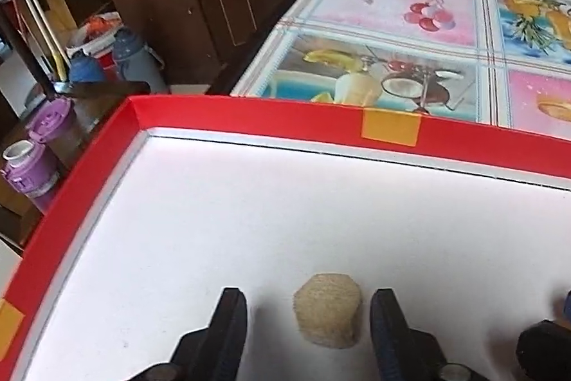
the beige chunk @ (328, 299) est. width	2cm.
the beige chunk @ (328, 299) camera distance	13cm.
